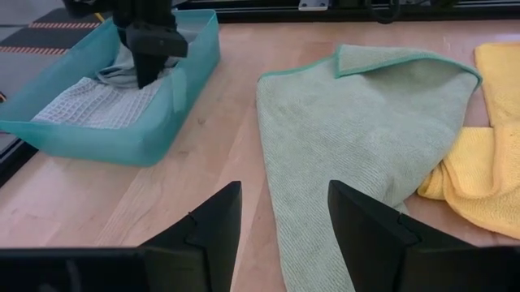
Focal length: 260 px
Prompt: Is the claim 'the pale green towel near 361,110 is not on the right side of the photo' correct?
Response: no

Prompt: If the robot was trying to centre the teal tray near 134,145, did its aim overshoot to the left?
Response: no

